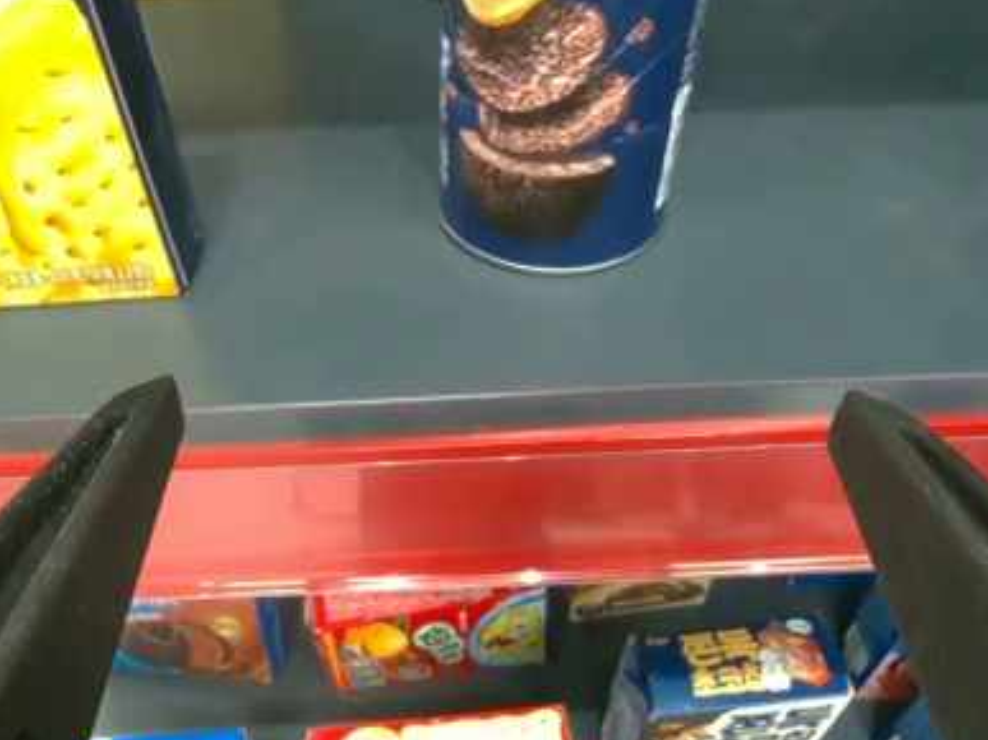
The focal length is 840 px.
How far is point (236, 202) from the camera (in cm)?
26.4
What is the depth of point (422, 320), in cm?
23.0
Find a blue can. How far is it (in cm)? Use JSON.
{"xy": [568, 65], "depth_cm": 19.7}
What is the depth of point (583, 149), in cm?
21.2
